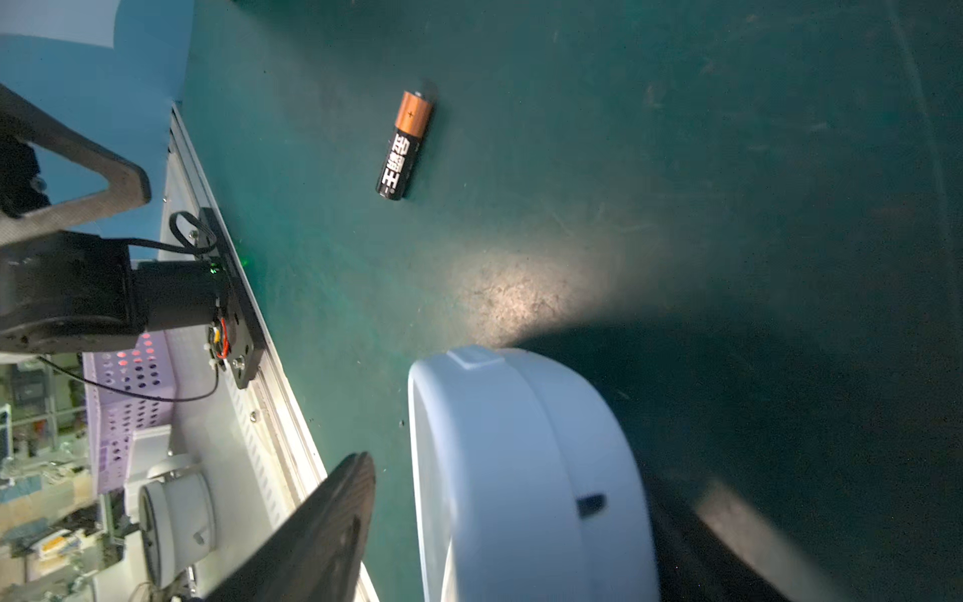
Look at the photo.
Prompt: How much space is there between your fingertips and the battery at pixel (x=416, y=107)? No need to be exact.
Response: 146 millimetres.

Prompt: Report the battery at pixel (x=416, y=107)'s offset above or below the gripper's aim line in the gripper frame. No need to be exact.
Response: 86 millimetres up.

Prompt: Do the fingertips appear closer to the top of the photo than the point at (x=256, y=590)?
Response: Yes.

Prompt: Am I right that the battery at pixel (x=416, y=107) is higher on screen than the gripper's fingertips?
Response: Yes.

